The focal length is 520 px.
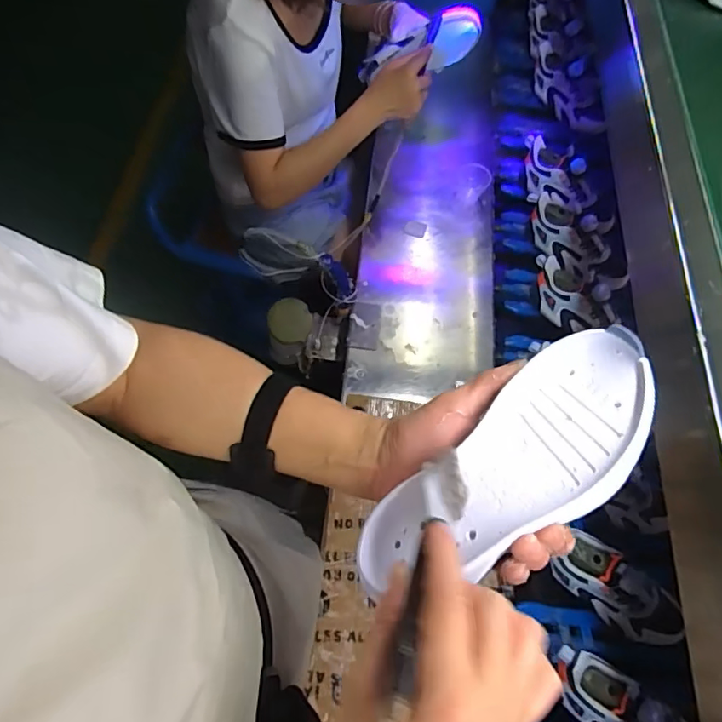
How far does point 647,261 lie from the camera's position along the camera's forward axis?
852 mm

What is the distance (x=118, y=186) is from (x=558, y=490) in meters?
1.65

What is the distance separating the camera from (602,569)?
2.087 feet

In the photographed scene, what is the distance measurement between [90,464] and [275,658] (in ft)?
0.72

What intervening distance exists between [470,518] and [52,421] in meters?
0.24

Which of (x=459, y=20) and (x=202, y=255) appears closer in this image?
(x=459, y=20)

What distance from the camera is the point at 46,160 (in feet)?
5.36

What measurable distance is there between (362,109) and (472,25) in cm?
21.4

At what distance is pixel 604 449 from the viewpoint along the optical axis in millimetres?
308

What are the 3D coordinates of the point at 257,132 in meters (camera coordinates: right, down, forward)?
(-0.149, -0.329, 0.752)

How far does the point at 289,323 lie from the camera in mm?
809

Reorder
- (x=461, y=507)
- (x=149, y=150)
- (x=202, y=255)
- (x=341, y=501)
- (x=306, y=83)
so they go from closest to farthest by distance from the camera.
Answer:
(x=461, y=507) → (x=341, y=501) → (x=306, y=83) → (x=202, y=255) → (x=149, y=150)

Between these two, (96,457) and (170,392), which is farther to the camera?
(170,392)

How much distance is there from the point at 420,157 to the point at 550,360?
2.404 ft

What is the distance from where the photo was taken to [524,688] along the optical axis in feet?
0.81

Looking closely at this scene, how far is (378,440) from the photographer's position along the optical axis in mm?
374

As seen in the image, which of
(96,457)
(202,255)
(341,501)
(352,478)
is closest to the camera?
(96,457)

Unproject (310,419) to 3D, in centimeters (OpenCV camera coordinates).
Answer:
(-3.8, 4.3, 39.0)

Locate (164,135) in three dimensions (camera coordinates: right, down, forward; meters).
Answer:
(-0.573, -0.657, 1.528)

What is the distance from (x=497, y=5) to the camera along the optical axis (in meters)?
1.15

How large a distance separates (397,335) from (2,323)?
58.4cm

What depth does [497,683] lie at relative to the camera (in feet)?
0.78

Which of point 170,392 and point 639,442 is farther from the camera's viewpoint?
point 170,392
